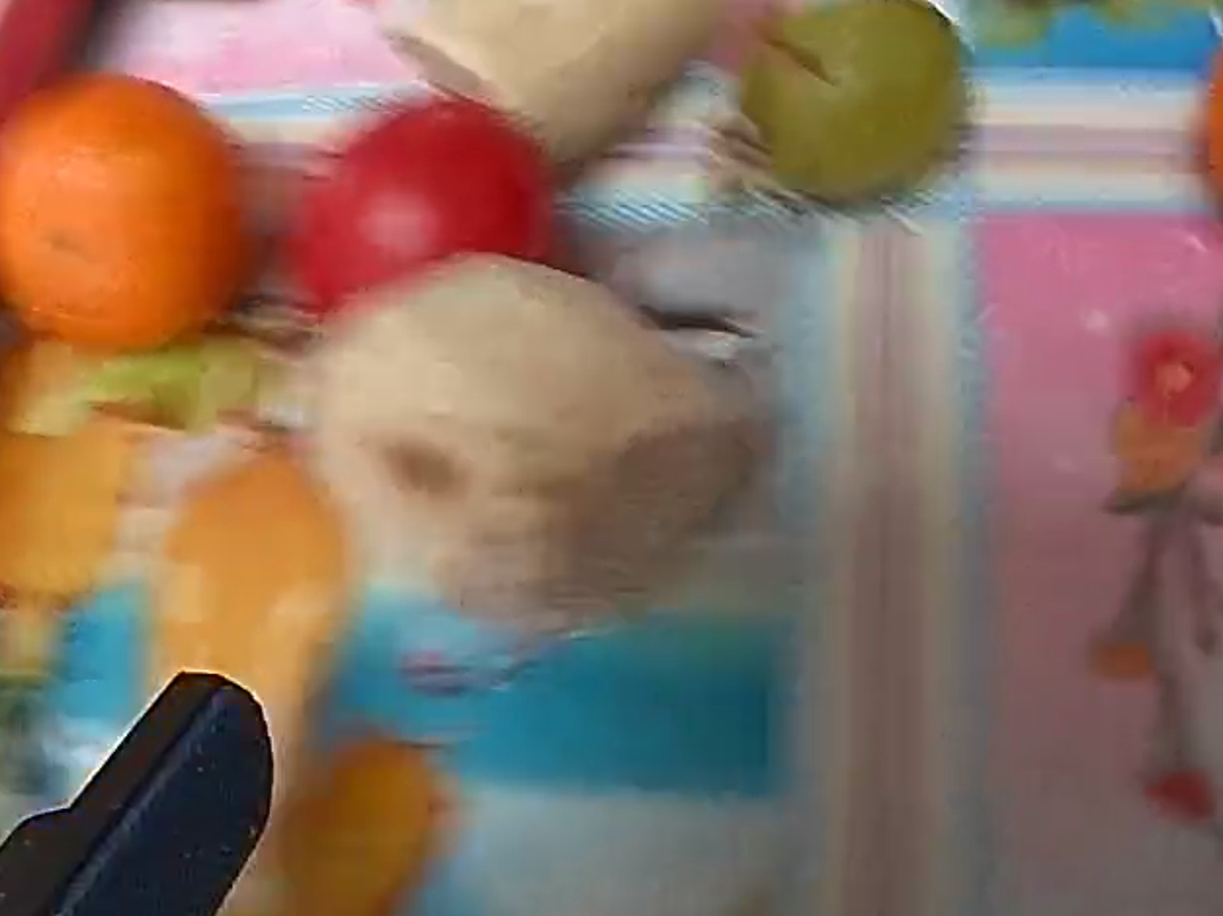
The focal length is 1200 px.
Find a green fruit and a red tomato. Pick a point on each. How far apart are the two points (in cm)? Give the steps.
Green fruit: pixel (850, 92), depth ≈ 13.3 cm
Red tomato: pixel (438, 182), depth ≈ 12.3 cm
Gap in the image plane ≈ 4.5 cm
Depth gap = 13.3 − 12.3 = 1.0 cm
Total distance = √(gap in the image plane² + depth gap²) = √(4.5² + 1.0²) = 4.6 cm
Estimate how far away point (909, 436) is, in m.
0.135
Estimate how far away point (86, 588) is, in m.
0.132
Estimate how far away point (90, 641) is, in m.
0.129
